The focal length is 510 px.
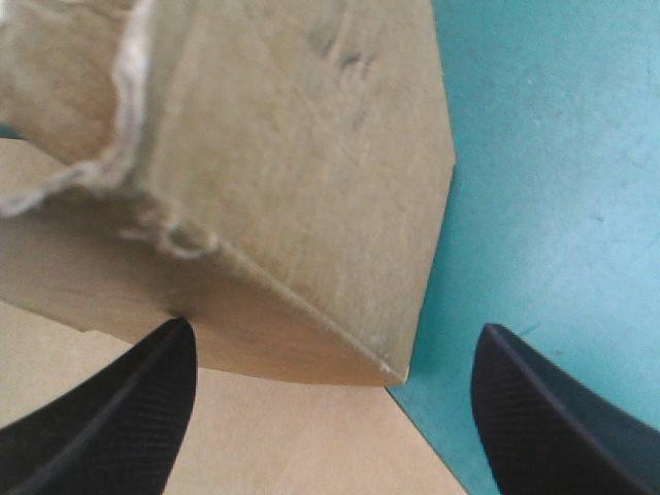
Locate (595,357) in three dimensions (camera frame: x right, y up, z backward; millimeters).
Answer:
(104, -52, -201)

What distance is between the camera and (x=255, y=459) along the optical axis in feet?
0.803

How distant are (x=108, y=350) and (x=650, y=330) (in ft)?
0.880

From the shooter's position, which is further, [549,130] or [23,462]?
[549,130]

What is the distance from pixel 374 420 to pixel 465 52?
178 mm

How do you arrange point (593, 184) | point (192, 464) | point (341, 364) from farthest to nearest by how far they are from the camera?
point (192, 464), point (593, 184), point (341, 364)

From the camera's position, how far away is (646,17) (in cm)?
21.9

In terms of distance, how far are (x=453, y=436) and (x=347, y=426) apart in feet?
0.155

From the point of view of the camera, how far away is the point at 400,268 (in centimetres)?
17.2

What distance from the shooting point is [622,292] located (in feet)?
0.662

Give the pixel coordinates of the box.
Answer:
[310, 155]

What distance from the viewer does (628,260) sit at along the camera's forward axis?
0.203m

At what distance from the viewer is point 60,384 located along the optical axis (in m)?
0.302

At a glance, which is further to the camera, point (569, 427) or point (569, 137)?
point (569, 137)

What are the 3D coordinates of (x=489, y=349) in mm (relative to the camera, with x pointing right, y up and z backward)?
(35, -27, -110)

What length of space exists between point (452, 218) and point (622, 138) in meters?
0.076

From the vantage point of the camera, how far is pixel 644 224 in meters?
0.204

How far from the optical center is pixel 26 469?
62 millimetres
